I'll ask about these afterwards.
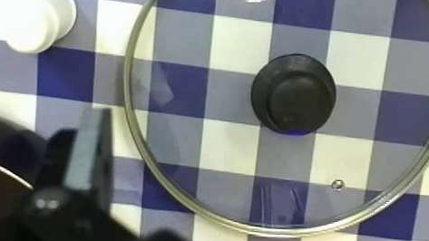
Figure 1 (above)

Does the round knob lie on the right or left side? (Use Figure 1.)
right
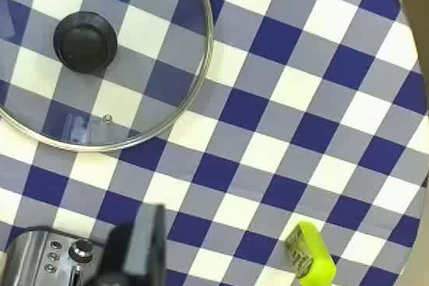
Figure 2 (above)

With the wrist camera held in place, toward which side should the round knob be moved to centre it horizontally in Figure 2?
right
